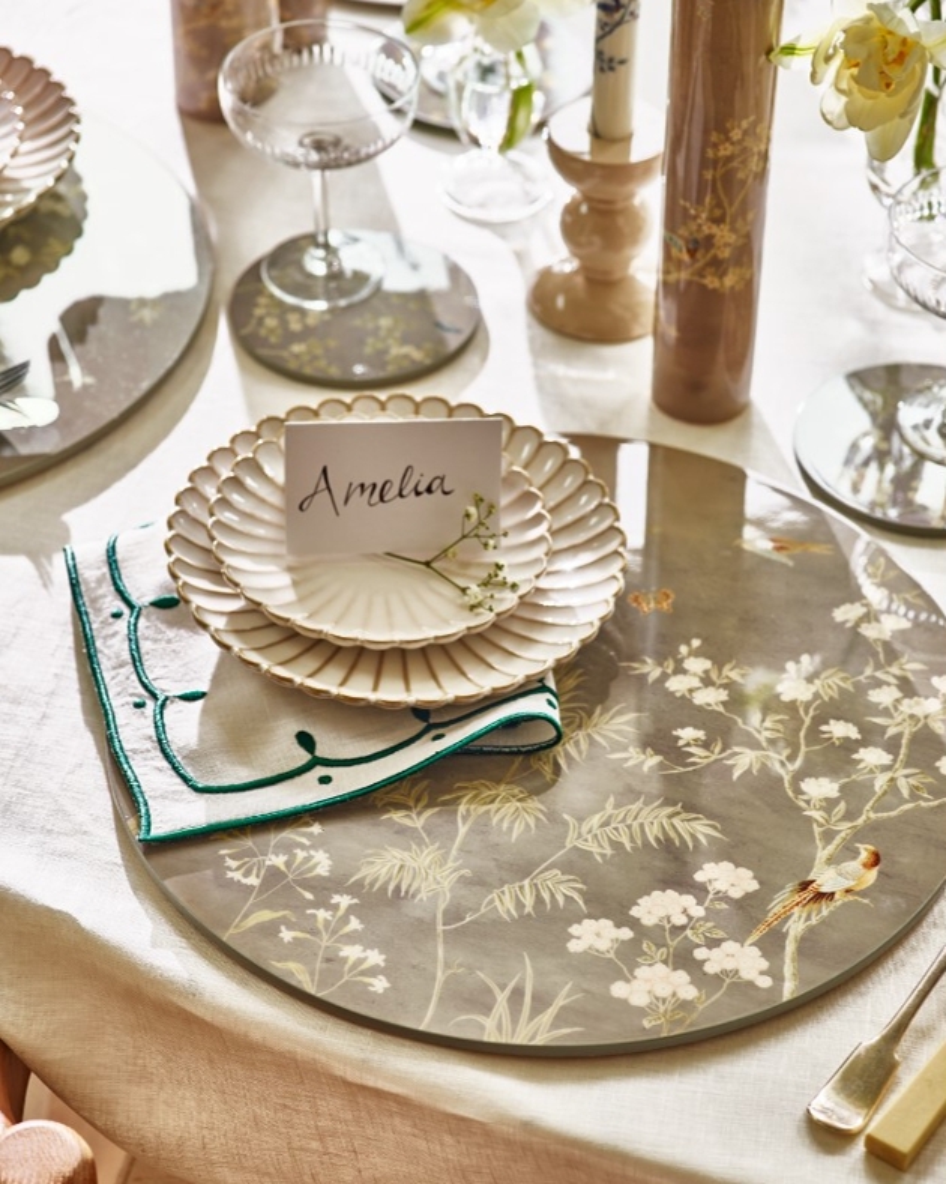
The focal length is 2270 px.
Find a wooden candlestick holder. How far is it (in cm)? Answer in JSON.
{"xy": [601, 232], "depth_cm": 113.8}
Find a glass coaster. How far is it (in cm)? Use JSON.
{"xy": [365, 326], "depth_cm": 116.2}
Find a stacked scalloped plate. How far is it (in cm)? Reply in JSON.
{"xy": [395, 606], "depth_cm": 95.2}
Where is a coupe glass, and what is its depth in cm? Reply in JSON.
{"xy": [319, 135], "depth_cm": 114.6}
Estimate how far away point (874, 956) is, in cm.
86.6
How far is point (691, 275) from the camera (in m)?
1.051
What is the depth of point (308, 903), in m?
0.874
